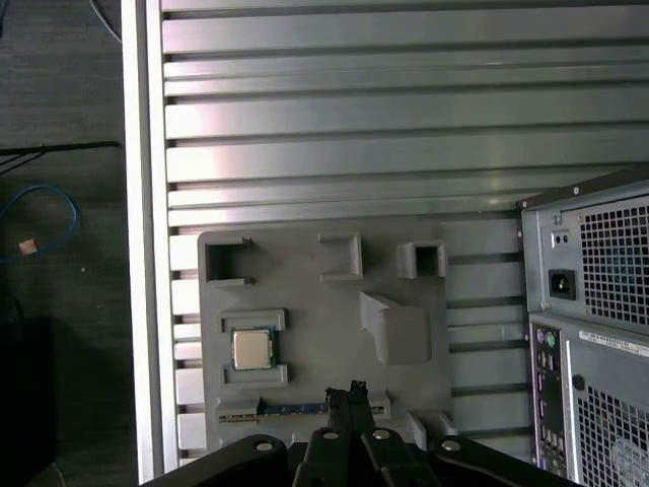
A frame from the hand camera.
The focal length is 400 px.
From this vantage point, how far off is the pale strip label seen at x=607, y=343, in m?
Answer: 0.259 m.
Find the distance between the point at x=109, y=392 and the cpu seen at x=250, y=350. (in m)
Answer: 1.079 m.
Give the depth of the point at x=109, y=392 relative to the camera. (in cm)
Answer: 118.3 cm.
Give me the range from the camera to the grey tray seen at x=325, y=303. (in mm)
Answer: 356 mm.
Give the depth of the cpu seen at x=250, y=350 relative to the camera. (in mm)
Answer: 339 mm.
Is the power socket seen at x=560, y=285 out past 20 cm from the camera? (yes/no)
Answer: Yes.
